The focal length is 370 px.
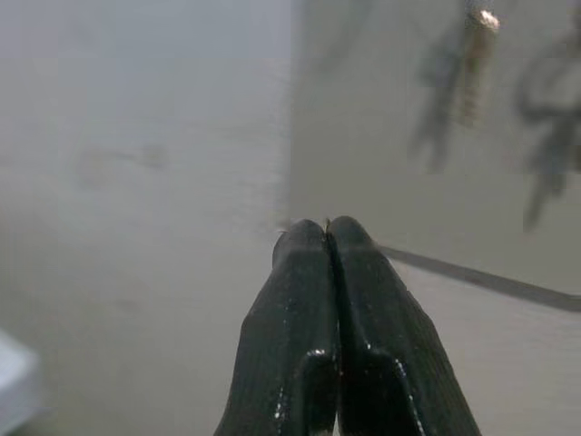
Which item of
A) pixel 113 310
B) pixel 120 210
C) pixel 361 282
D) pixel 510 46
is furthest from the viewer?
pixel 113 310

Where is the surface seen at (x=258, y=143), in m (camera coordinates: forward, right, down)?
(0.297, -0.026, -0.056)

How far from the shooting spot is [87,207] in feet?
1.409

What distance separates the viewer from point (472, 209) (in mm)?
227

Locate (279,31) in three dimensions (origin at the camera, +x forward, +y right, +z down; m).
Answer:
(0.263, -0.008, -0.131)

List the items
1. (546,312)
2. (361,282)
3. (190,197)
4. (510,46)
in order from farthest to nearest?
1. (190,197)
2. (546,312)
3. (510,46)
4. (361,282)

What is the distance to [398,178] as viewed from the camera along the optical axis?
9.64 inches

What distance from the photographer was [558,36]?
186mm

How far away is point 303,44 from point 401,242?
154mm

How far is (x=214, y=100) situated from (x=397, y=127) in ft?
0.508

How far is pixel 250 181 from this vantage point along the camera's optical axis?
0.311 m

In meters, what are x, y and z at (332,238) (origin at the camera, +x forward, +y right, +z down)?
(0.086, 0.010, 0.006)

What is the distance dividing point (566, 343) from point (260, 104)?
26.2cm

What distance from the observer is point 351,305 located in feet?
0.214

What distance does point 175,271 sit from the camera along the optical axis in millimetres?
385

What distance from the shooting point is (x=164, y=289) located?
40.1 cm

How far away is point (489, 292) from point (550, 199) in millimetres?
69

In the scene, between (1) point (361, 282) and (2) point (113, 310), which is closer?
(1) point (361, 282)

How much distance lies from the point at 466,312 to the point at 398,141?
125 millimetres

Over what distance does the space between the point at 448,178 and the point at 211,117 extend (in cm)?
19.6

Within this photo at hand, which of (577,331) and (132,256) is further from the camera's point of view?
(132,256)

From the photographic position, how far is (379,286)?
68 mm
